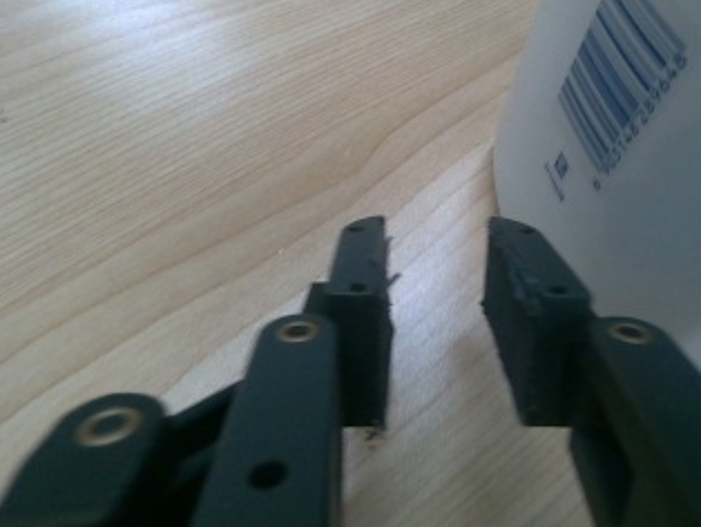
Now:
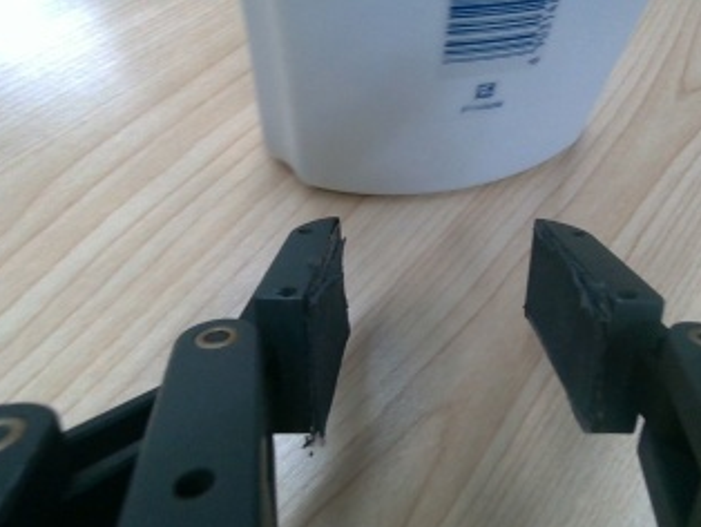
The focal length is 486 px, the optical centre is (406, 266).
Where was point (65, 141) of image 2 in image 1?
[397, 102]
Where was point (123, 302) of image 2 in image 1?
[466, 249]
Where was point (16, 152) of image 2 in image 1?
[356, 105]
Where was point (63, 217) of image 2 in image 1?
[404, 167]
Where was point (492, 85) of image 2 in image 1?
moved
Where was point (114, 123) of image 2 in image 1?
[437, 92]
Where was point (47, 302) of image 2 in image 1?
[399, 238]
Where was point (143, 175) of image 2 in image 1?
[469, 141]
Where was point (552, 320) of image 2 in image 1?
on the gripper
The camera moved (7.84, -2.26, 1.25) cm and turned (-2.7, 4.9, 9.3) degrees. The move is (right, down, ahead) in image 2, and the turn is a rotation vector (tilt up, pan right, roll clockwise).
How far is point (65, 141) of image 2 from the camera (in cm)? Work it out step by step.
Same point in image 1: (397, 102)
Lens distortion: small
With the camera's turn undone = (397, 102) rotated by (2.7, -4.9, -9.3) degrees = (326, 82)
Disparity in x = 326 - 65 = 261 px
Pixels from centre = 326 - 406 = -80 px
Depth = (focal length × move right - pixels from centre × move ahead) / disparity = (486 × 7.84 - (-80) × 1.25) / 261 = (3810.24 - (-100)) / 261 = 3910.24 / 261 = 15.0 cm
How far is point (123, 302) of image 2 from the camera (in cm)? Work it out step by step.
Same point in image 1: (466, 249)
Lens distortion: small
With the camera's turn undone = (466, 249) rotated by (2.7, -4.9, -9.3) degrees = (419, 220)
Disparity in x = 419 - 123 = 296 px
Pixels from centre = 419 - 406 = 13 px
Depth = (focal length × move right - pixels from centre × move ahead) / disparity = (486 × 7.84 - 13 × 1.25) / 296 = (3810.24 - 16.25) / 296 = 3793.99 / 296 = 12.8 cm
